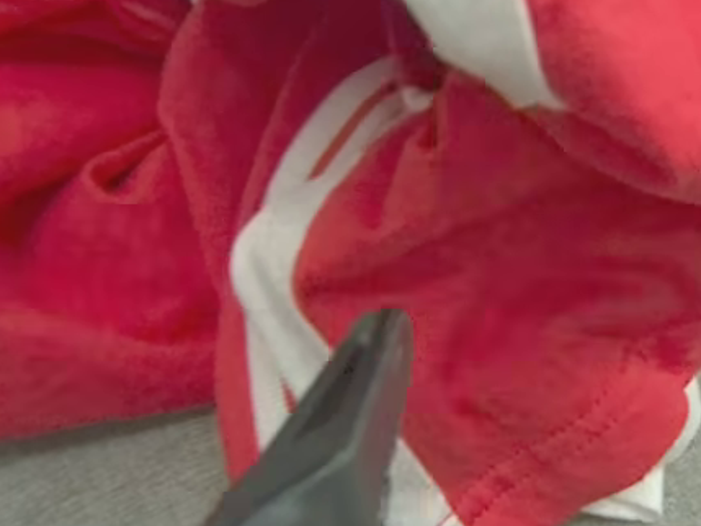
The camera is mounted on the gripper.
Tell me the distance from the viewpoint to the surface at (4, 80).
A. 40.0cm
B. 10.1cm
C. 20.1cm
C.
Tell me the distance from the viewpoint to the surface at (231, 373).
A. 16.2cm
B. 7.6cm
A.
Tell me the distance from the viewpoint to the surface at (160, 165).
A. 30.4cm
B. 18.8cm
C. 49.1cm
B.
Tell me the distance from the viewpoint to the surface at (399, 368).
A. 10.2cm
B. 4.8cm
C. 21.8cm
A.
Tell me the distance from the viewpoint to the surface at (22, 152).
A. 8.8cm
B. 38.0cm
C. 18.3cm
C.
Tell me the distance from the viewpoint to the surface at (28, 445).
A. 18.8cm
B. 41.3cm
A.
